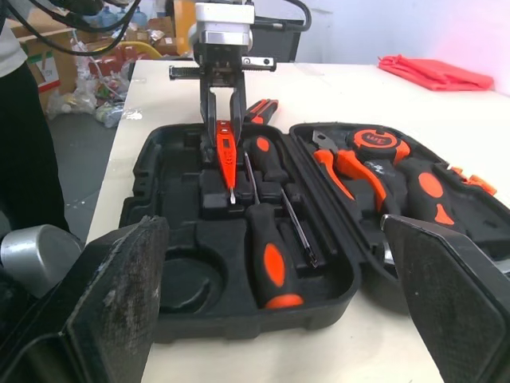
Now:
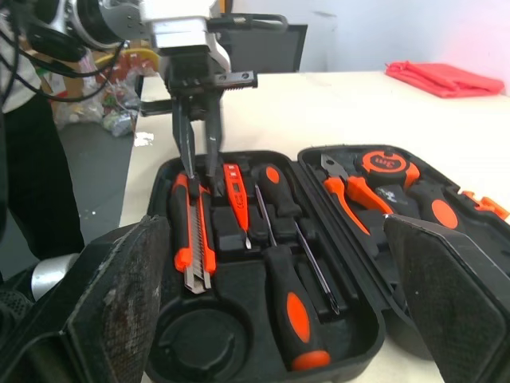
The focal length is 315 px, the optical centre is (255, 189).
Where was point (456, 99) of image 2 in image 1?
[446, 92]
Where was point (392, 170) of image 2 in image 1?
[382, 146]
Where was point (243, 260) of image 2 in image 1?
[226, 219]
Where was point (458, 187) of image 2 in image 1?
[447, 164]
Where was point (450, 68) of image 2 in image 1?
[443, 64]
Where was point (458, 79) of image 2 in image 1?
[449, 73]
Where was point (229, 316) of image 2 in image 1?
[210, 266]
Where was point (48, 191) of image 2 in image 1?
[35, 172]
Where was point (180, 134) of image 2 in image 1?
moved
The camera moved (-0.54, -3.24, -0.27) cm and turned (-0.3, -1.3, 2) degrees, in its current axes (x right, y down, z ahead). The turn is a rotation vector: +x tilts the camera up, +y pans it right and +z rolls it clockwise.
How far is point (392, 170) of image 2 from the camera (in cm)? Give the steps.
Match in image 1: (382, 146)
Lens distortion: small
With the camera's turn undone = (382, 146) rotated by (0.3, 1.3, -2) degrees = (389, 139)
Shift in y = 139 − 170 = -31 px
Pixels from centre = 139 − 189 = -50 px
Depth = (focal length × move down − pixels from centre × move ahead) / shift = (315 × (-3.24) − (-50) × (-0.27)) / (-31) = (-1020.6 − 13.5) / (-31) = -1034.1 / (-31) = 33.4 cm
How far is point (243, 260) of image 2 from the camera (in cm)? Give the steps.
Match in image 1: (226, 219)
Lens distortion: small
With the camera's turn undone = (226, 219) rotated by (0.3, 1.3, -2) degrees = (234, 218)
Shift in y = 218 − 260 = -42 px
Pixels from centre = 218 − 189 = 29 px
Depth = (focal length × move down − pixels from centre × move ahead) / shift = (315 × (-3.24) − 29 × (-0.27)) / (-42) = (-1020.6 − (-7.83)) / (-42) = -1012.77 / (-42) = 24.1 cm
